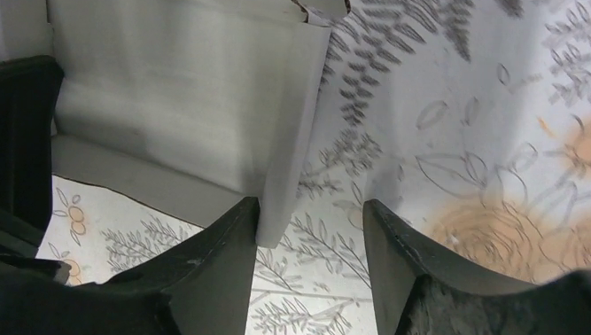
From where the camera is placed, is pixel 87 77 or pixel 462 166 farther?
pixel 87 77

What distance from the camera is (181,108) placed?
16.3 centimetres

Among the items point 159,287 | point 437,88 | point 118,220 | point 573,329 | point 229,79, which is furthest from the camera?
point 118,220

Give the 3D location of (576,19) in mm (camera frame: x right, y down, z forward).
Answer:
(86, -45, 111)

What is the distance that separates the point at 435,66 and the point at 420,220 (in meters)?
0.058

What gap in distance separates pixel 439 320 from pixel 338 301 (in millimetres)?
117

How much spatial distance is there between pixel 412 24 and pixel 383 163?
0.166ft

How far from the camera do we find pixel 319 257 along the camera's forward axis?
16.7 cm

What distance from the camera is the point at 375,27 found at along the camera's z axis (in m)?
0.131

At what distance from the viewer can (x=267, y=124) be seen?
5.99 inches

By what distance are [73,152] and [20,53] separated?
47mm

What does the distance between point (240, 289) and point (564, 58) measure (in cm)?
12.3

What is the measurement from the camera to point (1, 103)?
0.460ft

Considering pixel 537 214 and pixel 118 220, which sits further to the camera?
pixel 118 220

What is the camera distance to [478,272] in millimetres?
76

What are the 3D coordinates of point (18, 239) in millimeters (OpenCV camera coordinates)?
(-95, 25, 135)

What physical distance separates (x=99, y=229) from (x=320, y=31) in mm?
154

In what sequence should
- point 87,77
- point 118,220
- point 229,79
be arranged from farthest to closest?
point 118,220 → point 87,77 → point 229,79

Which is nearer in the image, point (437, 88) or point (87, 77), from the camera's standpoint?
point (437, 88)

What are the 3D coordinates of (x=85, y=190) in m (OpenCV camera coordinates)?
(-0.106, 0.012, 0.199)

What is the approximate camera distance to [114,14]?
15.9cm

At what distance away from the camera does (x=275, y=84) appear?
5.75 inches

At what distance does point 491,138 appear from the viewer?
13.0 centimetres
